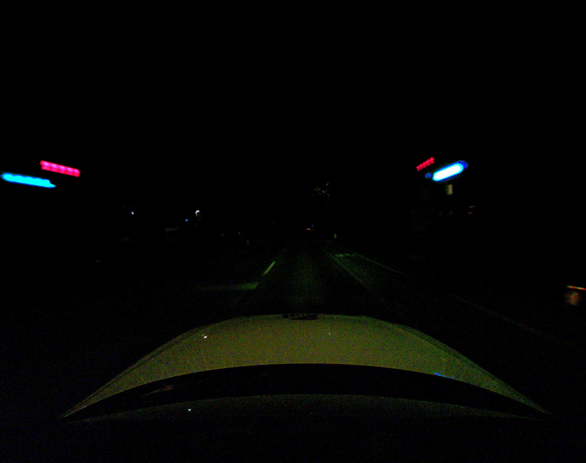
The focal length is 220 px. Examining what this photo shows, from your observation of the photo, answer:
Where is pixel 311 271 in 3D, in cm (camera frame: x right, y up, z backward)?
(51, -147, -785)

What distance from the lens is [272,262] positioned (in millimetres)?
10151

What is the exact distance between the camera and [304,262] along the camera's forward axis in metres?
10.2

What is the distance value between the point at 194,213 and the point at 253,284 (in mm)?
52492

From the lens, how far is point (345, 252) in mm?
12510

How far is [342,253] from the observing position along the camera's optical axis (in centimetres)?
1227

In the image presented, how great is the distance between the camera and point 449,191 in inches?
1069

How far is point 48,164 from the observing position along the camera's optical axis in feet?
14.4

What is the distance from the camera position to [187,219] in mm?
48631

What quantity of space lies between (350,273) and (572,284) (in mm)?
4645

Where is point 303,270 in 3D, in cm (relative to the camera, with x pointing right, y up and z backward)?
(26, -149, -827)

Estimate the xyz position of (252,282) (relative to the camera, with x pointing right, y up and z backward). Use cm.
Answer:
(-129, -150, -633)

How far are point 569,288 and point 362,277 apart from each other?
3839mm

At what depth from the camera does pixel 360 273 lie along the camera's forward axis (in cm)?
686

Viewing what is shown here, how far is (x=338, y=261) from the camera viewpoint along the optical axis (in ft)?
31.1
